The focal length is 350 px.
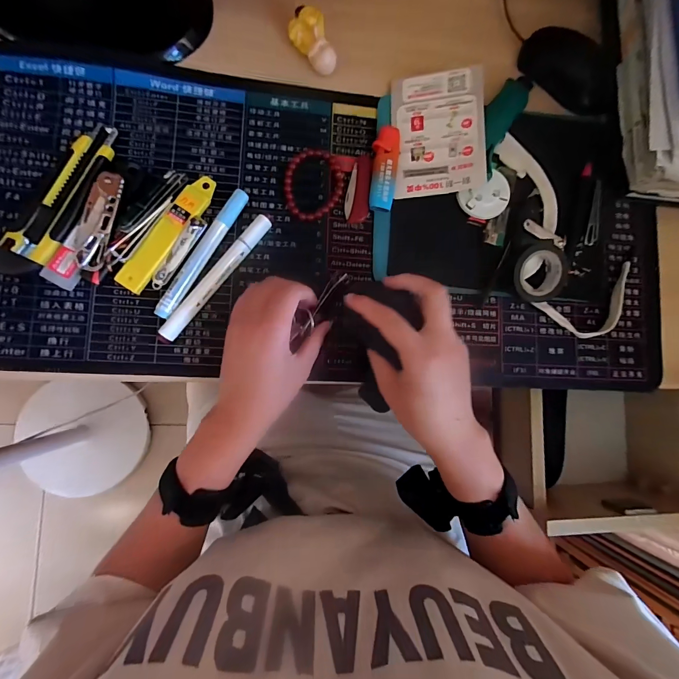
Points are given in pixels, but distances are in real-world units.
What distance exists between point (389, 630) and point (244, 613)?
0.090m

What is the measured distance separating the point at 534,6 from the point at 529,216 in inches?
12.57

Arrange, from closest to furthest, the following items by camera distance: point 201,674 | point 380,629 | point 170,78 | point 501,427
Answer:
point 201,674, point 380,629, point 170,78, point 501,427

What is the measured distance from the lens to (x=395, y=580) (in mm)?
254

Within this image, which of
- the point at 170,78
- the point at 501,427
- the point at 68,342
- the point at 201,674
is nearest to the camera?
the point at 201,674

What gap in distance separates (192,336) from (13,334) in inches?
5.86

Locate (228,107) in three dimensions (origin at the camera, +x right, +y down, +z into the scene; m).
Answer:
(-0.110, -0.230, 0.349)

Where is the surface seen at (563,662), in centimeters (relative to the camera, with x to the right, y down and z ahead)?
(13.2, 19.0, 20.7)

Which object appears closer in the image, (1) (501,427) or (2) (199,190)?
(2) (199,190)

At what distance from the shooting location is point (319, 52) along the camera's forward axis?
1.122 feet

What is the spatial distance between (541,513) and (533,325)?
232 millimetres

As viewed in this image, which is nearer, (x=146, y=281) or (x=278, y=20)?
(x=146, y=281)

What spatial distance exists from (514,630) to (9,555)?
173.0 cm

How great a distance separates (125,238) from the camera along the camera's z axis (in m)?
0.307

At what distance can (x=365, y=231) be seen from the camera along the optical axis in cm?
35.5

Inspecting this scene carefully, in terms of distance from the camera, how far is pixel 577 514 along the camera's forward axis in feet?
1.490

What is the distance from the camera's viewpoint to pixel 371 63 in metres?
0.371

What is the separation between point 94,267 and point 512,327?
40.5 cm

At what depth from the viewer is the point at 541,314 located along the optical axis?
0.373 meters

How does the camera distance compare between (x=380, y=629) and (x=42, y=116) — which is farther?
(x=42, y=116)

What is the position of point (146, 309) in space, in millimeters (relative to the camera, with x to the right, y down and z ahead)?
(-176, -28, 321)

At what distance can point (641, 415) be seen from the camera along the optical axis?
0.512 metres

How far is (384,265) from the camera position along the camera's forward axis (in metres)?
0.352
